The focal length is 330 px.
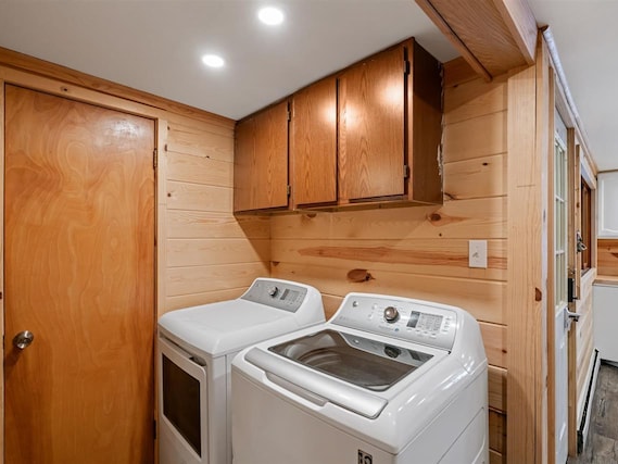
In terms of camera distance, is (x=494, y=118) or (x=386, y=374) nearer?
(x=386, y=374)

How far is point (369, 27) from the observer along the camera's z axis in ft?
4.02

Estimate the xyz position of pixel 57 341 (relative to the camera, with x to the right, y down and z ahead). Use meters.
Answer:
(-1.18, 0.51, 1.56)

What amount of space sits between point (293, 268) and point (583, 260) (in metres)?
3.09

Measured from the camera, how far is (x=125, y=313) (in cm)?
176

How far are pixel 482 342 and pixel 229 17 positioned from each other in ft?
5.13

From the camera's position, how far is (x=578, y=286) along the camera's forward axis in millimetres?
2222

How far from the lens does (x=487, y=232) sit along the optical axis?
1370mm

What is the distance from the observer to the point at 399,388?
0.91m

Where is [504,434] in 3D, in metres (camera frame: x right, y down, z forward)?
(0.79, 0.81, 1.33)

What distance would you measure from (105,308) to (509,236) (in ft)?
6.27

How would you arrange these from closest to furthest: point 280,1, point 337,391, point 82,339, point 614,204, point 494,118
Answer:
point 337,391 < point 280,1 < point 494,118 < point 82,339 < point 614,204

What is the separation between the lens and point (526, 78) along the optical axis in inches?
49.7

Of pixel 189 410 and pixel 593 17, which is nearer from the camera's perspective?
pixel 593 17

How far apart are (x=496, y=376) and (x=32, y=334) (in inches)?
79.5

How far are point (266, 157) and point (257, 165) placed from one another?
0.30 ft

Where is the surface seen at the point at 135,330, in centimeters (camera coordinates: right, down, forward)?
(-94, 53, 179)

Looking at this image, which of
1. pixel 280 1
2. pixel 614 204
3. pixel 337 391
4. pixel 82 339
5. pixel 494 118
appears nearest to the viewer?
pixel 337 391

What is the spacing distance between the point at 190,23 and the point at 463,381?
61.1 inches

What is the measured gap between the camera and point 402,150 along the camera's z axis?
4.30 ft

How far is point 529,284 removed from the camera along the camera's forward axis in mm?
1247

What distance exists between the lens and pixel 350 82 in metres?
1.50
